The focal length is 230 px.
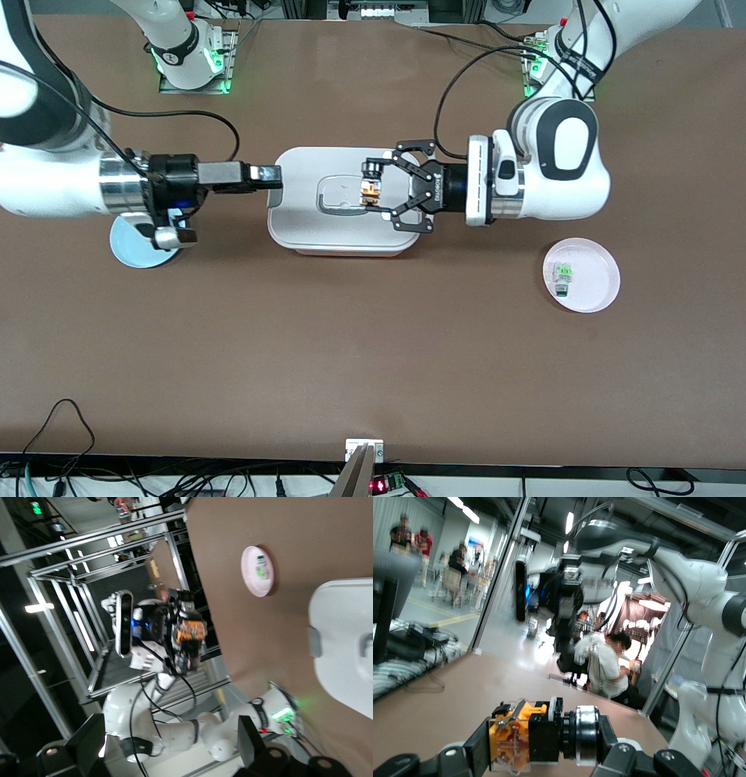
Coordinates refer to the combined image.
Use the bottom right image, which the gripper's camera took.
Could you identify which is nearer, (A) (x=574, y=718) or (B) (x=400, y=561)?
(A) (x=574, y=718)

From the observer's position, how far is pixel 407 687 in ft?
2.693

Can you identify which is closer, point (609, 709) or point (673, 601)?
point (673, 601)

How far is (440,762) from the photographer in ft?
0.341

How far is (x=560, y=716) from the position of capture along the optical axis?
139 millimetres

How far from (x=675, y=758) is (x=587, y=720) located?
0.053 meters

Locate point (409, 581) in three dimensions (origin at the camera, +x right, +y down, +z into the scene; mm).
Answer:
(-708, -272, 1043)

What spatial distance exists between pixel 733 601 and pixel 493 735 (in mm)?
629

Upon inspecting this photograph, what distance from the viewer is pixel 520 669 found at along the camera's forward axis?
1432 mm

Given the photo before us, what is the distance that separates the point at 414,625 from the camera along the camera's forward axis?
120.2 centimetres

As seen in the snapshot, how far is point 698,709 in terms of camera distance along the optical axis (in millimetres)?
723

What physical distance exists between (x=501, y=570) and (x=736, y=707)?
1.283 m

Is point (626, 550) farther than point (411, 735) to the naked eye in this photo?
No

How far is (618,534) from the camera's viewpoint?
46.4 centimetres

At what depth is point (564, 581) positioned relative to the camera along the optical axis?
399 mm

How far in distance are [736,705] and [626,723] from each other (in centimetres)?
60.6

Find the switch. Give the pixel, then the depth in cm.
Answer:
(510, 739), 13.1 cm

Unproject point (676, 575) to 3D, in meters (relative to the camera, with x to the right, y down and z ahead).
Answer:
(0.269, -0.148, 0.523)
